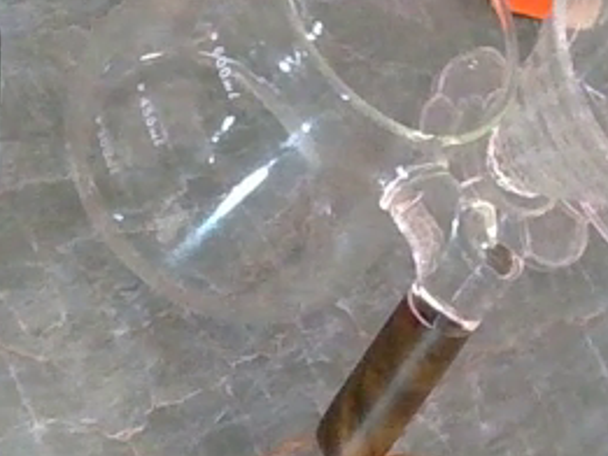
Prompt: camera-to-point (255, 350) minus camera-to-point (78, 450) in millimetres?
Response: 44 mm.

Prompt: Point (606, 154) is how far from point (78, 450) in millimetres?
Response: Estimated: 193 mm.

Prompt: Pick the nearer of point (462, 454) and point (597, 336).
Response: Should be point (462, 454).

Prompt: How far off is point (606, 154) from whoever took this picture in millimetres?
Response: Looks like 306 mm.

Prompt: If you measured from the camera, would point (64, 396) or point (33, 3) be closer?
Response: Point (64, 396).

